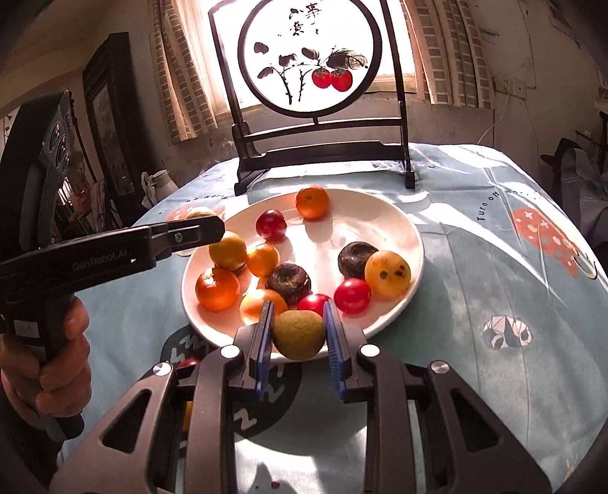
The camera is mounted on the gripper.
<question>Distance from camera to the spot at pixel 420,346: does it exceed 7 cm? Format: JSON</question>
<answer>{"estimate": true}</answer>
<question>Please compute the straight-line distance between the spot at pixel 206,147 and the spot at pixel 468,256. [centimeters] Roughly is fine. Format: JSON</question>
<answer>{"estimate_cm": 139}</answer>
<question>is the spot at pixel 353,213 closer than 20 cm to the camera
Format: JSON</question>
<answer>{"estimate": false}</answer>
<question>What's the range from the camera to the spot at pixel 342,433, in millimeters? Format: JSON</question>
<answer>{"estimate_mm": 119}</answer>
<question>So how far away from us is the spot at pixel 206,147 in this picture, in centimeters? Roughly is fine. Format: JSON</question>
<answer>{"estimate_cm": 121}</answer>
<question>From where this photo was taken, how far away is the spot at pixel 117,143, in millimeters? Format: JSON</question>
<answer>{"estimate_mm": 1118}</answer>
